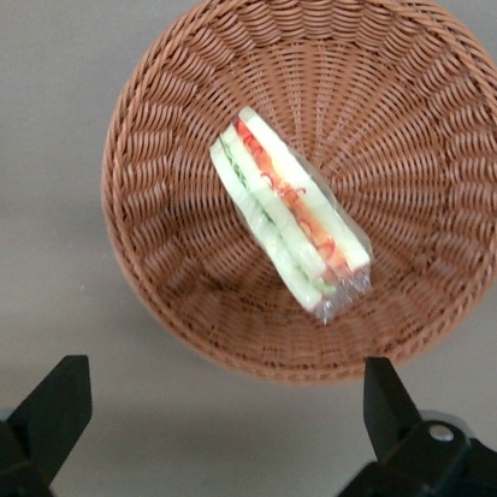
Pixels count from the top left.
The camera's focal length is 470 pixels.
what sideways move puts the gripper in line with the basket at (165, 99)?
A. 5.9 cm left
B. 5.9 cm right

A. 5.9 cm left

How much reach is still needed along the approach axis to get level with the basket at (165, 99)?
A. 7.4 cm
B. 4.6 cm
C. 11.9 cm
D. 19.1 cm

D. 19.1 cm

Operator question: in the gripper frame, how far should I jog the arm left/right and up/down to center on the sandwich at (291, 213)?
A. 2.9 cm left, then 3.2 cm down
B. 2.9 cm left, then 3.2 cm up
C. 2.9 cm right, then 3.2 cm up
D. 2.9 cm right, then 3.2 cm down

C. 2.9 cm right, then 3.2 cm up

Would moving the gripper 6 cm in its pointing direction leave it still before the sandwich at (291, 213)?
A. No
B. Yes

B. Yes

